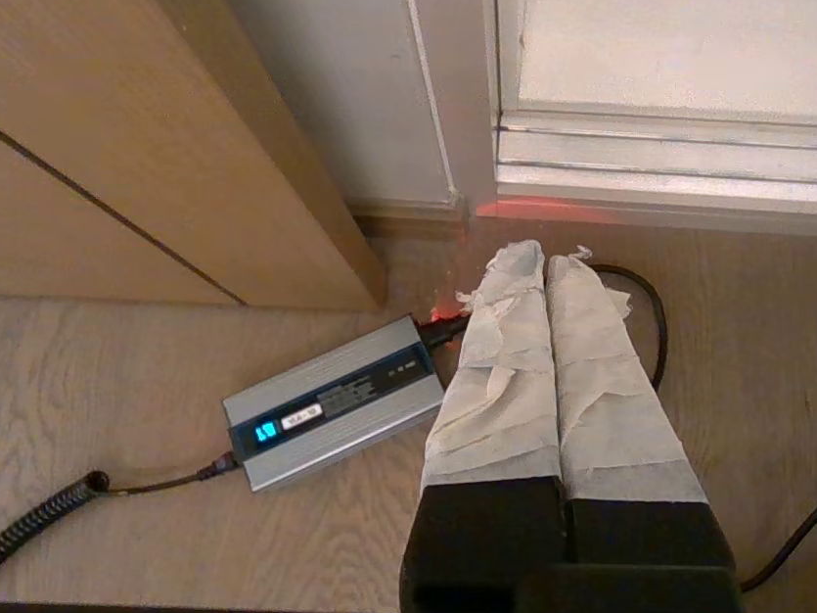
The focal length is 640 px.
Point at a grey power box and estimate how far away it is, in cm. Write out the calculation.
Position in the image: (356, 395)
Edges: (234, 451), (430, 361)
Size in pixels = √((430 - 234)² + (451 - 361)²) = 216 px
Physical size ≈ 22.2 cm
Depth = focal length × physical size / size in pixels = 640 × 22.2 / 216 = 65.8 cm
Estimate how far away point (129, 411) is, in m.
0.730
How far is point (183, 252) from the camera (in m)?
0.566
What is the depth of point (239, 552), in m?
0.679
